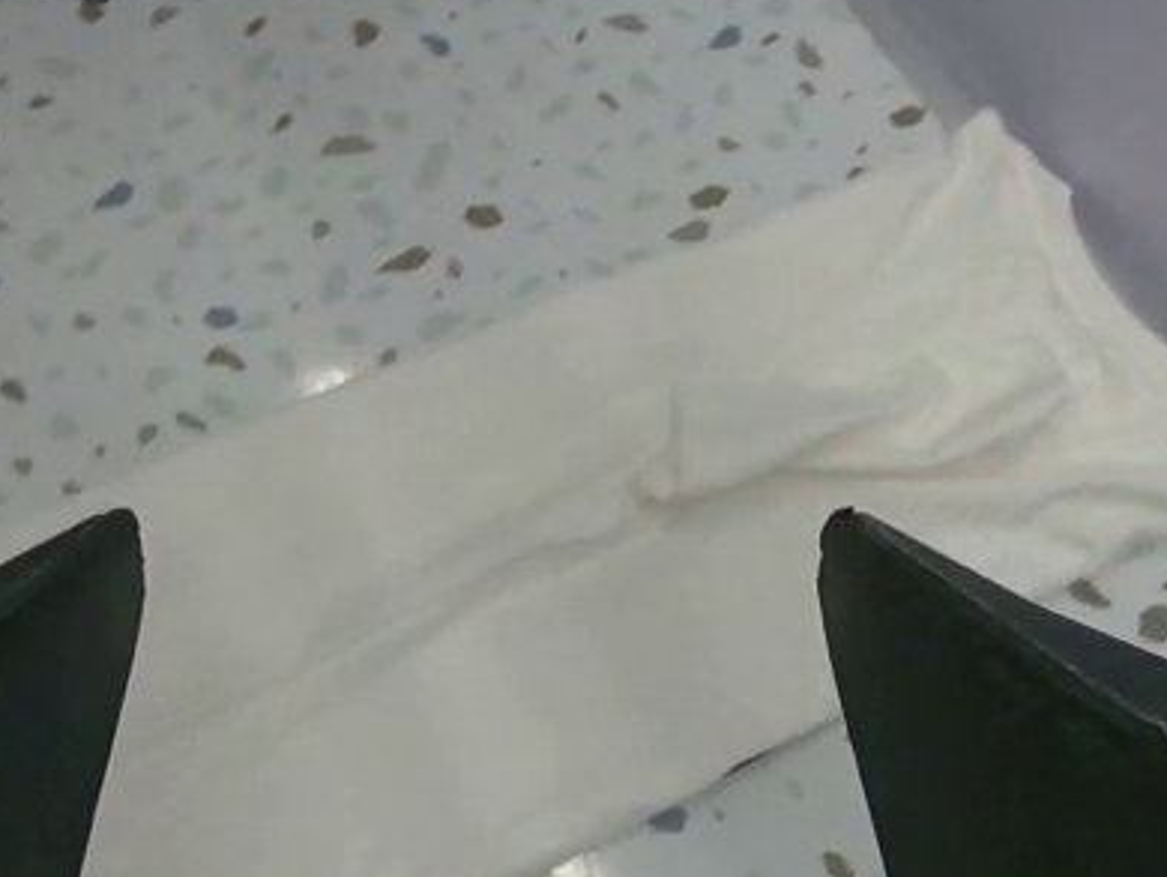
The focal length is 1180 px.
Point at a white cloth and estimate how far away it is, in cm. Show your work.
Pixel: (480, 603)
Endpoints: (382, 376), (600, 839)
Apparent size = √((600 − 382)² + (839 − 376)²) = 512 px
Real size ≈ 21.9 cm
Distance from the camera = focal length × real size ÷ apparent size = 1180 × 21.9 ÷ 512 = 50.5 cm
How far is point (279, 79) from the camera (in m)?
0.609
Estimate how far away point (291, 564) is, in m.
0.502
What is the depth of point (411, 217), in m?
0.576
